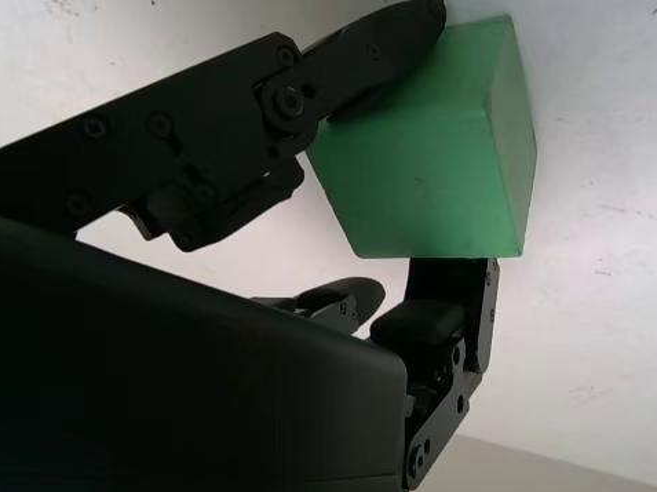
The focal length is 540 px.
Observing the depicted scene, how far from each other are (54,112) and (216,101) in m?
0.20

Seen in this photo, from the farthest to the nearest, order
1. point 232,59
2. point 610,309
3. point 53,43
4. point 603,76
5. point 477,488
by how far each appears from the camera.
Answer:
point 477,488 > point 610,309 > point 53,43 > point 603,76 > point 232,59

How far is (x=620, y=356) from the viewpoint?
1.029 feet

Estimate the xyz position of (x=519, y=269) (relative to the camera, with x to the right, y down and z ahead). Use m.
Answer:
(0.094, 0.011, 0.261)

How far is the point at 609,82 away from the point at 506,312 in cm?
17.7

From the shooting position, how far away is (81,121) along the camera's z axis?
7.4 cm

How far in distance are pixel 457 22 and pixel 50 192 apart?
0.12 m

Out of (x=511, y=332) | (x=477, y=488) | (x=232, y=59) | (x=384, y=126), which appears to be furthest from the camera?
(x=477, y=488)

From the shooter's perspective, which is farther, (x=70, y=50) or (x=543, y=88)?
(x=70, y=50)

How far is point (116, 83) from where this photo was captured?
219 millimetres

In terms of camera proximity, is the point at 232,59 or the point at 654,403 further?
the point at 654,403

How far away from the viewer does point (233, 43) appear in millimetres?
181

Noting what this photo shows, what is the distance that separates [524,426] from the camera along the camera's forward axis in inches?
20.14

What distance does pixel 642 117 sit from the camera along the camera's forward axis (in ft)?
0.52

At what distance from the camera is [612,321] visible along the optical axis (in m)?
0.28

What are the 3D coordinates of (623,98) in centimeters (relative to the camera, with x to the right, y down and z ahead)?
(8.9, -4.4, 15.5)

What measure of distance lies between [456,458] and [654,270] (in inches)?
17.48

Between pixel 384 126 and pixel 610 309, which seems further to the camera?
pixel 610 309

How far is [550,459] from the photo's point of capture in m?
0.59

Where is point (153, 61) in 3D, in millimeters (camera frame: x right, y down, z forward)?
(-64, -68, 200)

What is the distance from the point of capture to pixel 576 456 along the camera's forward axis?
561mm

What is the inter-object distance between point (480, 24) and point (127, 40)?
126 millimetres

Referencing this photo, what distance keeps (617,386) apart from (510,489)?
0.987 feet
